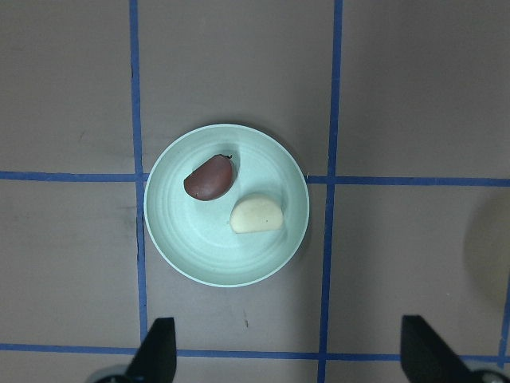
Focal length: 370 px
Straight-line range from the fingertips to the plate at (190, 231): 32.8 cm.
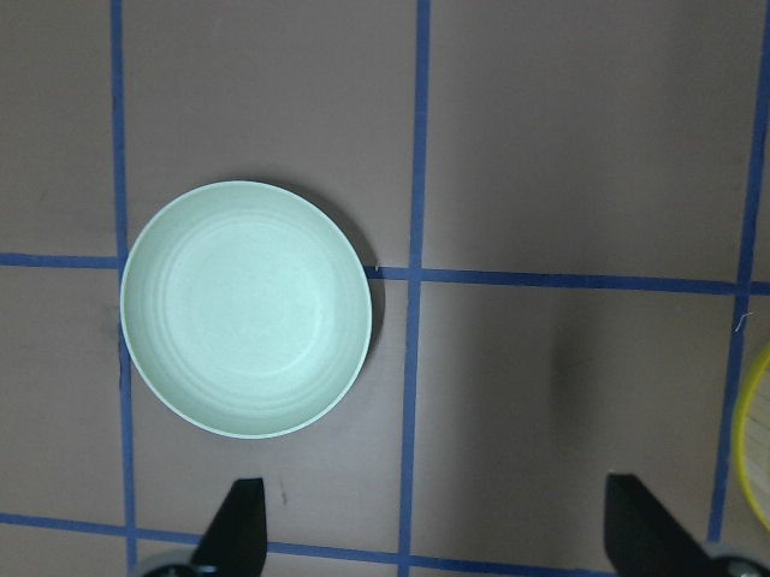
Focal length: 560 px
Straight-line range from the fingertips to the plate at (247, 301): 32.1 cm.
